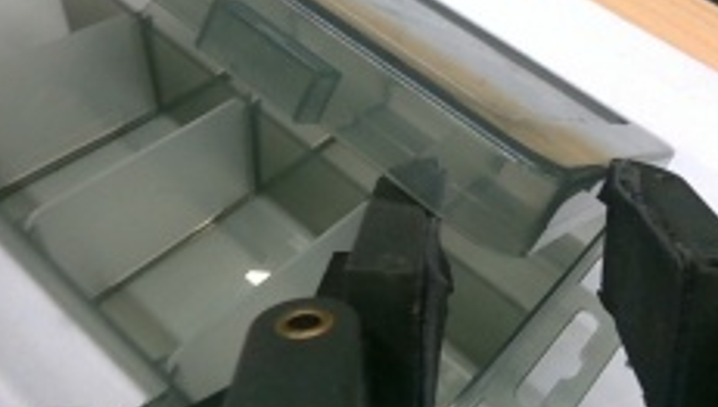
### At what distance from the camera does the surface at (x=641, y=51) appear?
roughly 0.292 m

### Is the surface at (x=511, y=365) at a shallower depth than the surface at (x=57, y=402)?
yes

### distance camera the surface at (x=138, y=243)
roughly 0.196 m

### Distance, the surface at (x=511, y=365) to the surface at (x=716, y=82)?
roughly 0.202 m

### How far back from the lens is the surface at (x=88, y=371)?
roughly 0.186 m

